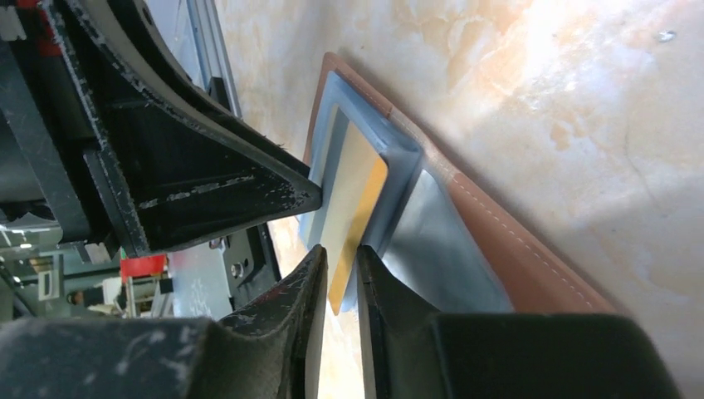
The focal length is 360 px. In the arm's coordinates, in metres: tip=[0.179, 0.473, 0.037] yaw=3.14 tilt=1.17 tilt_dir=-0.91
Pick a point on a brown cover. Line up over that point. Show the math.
Brown cover: pixel (498, 241)
Where the gripper would land: (382, 246)
Error right in the image ≈ 0.058 m
Error up in the image ≈ 0.010 m
Image right, in the arm's axes = (cos(yaw), sin(yaw)) = (cos(3.14), sin(3.14)) = (-1.000, 0.002)
Image up, in the arm's axes = (-sin(yaw), cos(yaw)) = (-0.002, -1.000)
Move = error right * image right + error up * image up = 0.058 * (-1.000, 0.002) + 0.010 * (-0.002, -1.000) = (-0.058, -0.010) m
Target = tip + move = (0.179, 0.473) + (-0.058, -0.010) = (0.121, 0.463) m
Distance to move = sqrt((-0.058)^2 + (-0.010)^2) = 0.059 m
Already lined up (within 0.02 m)? 0.059 >= 0.02, so no
